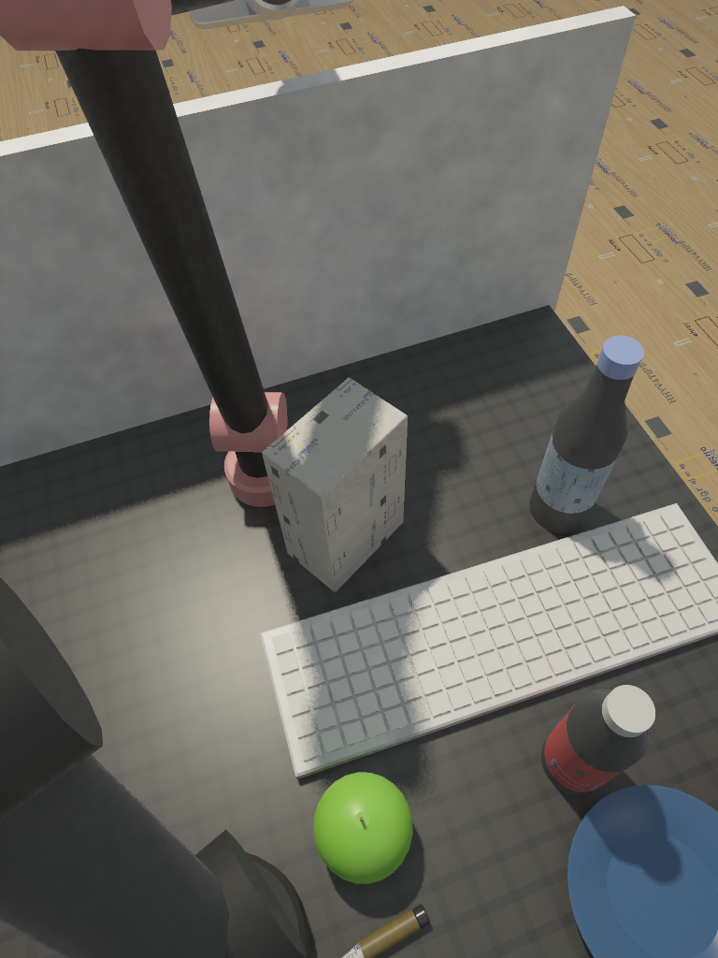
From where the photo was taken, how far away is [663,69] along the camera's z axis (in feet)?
8.802

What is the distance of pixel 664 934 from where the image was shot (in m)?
0.502

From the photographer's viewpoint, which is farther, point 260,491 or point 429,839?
point 260,491

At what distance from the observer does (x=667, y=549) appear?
2.166 feet

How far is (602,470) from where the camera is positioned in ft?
1.969

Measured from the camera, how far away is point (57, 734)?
237 millimetres

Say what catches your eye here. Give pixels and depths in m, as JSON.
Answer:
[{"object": "box", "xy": [339, 481], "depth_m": 0.527}, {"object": "bottle", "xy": [598, 739], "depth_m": 0.459}]

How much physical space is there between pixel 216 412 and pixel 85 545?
21.0 cm

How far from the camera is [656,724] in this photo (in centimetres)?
58.7

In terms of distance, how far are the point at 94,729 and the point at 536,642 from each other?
0.432 metres

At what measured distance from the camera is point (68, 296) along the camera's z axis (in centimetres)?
62.3

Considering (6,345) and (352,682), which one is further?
(6,345)

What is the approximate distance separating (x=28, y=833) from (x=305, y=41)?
3.306 meters

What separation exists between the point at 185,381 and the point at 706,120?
2.547 metres

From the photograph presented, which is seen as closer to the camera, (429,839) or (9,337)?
(429,839)

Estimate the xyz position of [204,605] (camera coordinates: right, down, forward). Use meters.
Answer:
(-0.149, 0.122, 0.661)

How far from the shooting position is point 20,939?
1.695 feet

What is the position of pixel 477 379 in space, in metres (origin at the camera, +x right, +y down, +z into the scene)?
(0.140, -0.118, 0.808)
